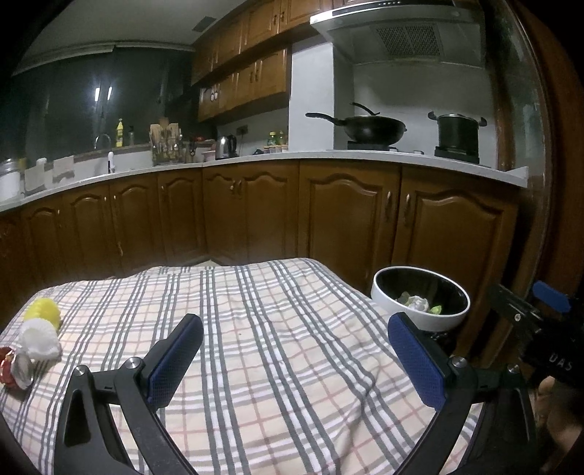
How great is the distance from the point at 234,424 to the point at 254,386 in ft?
0.18

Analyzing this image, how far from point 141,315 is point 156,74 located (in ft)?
7.47

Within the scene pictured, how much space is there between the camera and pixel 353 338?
296mm

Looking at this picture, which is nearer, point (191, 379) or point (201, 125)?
point (191, 379)

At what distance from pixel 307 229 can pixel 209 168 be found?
824 mm

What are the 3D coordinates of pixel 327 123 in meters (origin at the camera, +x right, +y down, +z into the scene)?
(0.193, -0.695, 1.142)

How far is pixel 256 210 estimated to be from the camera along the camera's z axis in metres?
1.19

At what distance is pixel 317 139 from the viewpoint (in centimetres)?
121.0

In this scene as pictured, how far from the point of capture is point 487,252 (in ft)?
1.93

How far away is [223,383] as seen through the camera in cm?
21.5

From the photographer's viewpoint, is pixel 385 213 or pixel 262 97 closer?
pixel 385 213

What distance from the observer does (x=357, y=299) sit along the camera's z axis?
1.193ft

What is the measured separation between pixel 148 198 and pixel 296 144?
37.82 inches

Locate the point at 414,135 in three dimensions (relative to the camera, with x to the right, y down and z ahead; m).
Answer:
(0.721, -0.669, 1.112)

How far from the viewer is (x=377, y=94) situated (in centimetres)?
115.7

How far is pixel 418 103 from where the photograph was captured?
3.367 feet

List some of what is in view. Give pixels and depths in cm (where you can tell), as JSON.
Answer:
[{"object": "pot", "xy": [458, 135], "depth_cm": 71.8}, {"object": "wok", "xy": [364, 127], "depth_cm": 91.6}, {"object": "white-rimmed trash bin", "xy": [419, 298], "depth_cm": 42.9}, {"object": "white paper cup", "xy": [37, 341]}, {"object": "plaid-covered table", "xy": [254, 329], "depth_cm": 31.6}, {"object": "red wrapper", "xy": [6, 369]}]

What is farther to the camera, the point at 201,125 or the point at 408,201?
the point at 201,125
